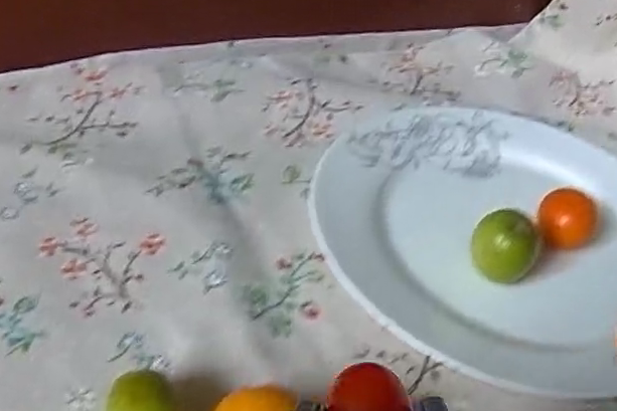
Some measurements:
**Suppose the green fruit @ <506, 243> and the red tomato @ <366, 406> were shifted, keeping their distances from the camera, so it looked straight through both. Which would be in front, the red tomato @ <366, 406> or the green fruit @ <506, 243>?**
The red tomato

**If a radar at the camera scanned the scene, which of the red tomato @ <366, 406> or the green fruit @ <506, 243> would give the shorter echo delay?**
The red tomato

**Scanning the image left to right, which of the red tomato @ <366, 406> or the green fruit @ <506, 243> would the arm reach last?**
The green fruit

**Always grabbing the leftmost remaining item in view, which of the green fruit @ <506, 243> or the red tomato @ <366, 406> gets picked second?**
The green fruit

